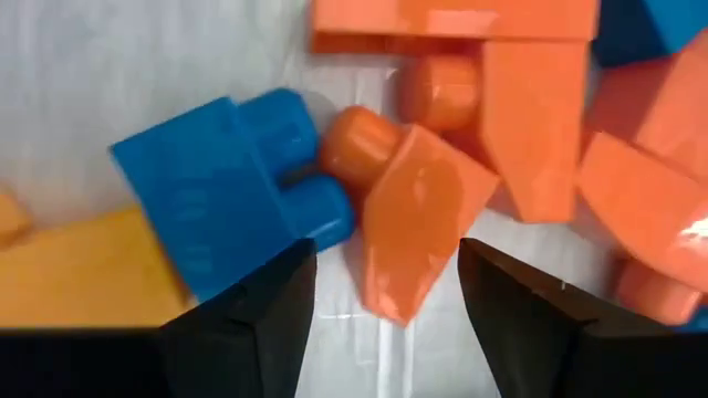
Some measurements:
**is the orange block located at (426,187) within 51 mm of the gripper axis?
Options: No | Yes**
Yes

**Should the robot move its gripper left or right to line up with the yellow block located at (86,276)?
Options: right | left**
left

**With the yellow block located at (86,276) as the reference, is the blue block located at (205,164) down or up on screen?
Options: up | down**
up

**In the direction the gripper is pointing, would moving 34 mm take the fingertips beyond the orange block located at (426,187)?
Options: Yes | No**
Yes

**If the blue block located at (205,164) stays put, which way does the orange block located at (426,187) go to reach it, right or left?
Options: right | left**
left

